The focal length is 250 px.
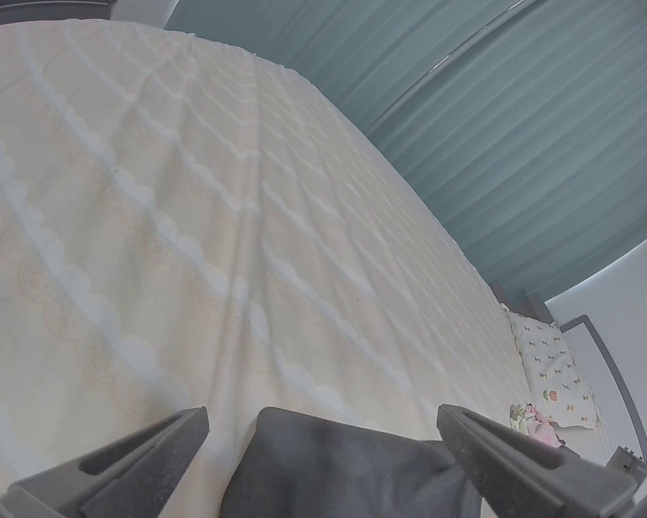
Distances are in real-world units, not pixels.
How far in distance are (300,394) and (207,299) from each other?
0.298 ft

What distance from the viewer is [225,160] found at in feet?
0.827

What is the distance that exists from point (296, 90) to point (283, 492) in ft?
3.083

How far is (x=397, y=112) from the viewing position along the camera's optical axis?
1244mm

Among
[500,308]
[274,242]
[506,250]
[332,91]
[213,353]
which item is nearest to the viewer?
[213,353]

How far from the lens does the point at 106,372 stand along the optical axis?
8.8 centimetres

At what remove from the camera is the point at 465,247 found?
148.5 centimetres

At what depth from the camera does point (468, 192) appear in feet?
4.342

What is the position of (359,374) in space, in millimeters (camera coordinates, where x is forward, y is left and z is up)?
(209, -33, -103)

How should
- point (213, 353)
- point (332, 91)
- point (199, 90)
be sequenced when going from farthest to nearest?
1. point (332, 91)
2. point (199, 90)
3. point (213, 353)

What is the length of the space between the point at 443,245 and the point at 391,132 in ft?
2.594

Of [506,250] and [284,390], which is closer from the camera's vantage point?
[284,390]

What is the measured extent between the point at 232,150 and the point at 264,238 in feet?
0.421

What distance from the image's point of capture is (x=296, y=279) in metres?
0.225

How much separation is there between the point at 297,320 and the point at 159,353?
0.358ft

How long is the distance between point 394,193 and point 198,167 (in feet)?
2.081

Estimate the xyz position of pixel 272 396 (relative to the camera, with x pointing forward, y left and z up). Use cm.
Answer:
(13.9, 3.2, -8.5)

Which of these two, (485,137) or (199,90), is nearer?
(199,90)

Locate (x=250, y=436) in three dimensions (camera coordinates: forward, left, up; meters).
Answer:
(0.114, 0.040, -0.097)

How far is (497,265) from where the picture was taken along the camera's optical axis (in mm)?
1480

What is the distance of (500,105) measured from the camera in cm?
105.6

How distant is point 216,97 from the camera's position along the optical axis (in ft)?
1.078
